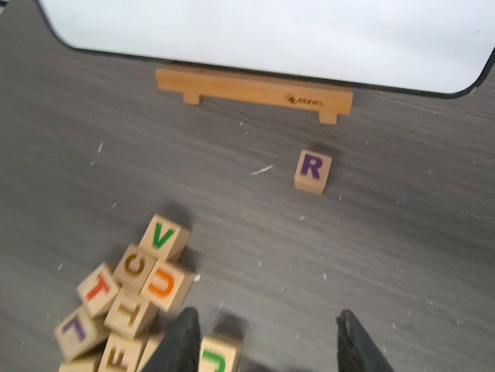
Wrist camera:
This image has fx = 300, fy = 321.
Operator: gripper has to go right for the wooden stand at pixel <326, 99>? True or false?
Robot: true
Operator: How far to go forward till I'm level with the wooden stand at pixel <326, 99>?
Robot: 0.202 m
